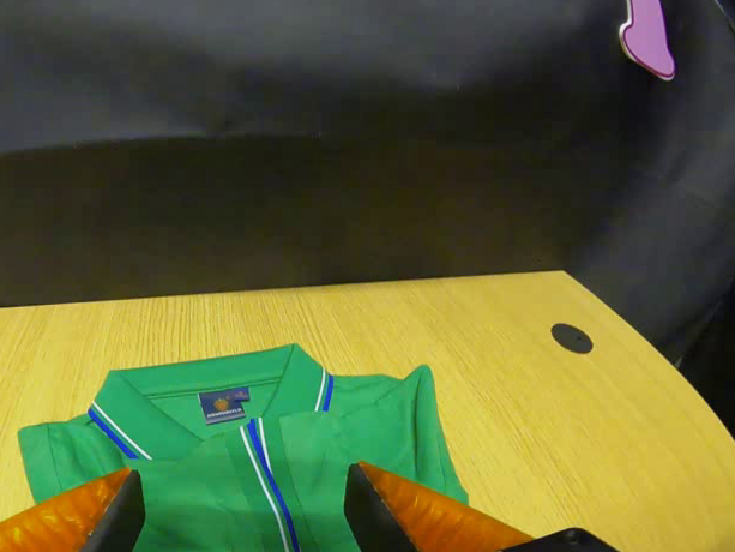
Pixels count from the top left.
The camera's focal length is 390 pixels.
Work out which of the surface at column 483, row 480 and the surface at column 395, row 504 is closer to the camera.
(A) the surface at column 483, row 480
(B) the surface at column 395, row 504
(B) the surface at column 395, row 504
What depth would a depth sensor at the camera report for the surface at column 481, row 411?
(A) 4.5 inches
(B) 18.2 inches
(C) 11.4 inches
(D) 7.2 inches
(C) 11.4 inches
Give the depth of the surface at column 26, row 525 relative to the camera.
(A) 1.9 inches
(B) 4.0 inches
(A) 1.9 inches
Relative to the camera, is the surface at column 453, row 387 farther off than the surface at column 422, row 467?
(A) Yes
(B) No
(A) Yes
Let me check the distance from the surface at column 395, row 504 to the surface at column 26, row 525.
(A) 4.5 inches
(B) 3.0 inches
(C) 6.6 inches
(A) 4.5 inches
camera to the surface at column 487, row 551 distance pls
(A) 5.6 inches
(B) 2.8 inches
(B) 2.8 inches
